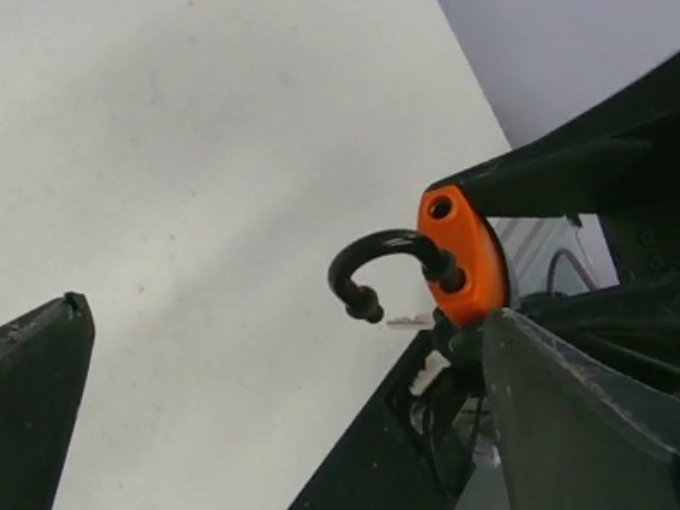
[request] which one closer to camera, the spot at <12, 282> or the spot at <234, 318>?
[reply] spot at <12, 282>
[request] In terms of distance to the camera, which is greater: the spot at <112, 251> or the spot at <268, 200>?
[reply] spot at <268, 200>
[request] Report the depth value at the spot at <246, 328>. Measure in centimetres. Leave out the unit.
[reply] 53.8
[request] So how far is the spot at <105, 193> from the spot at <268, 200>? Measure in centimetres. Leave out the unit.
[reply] 13.9
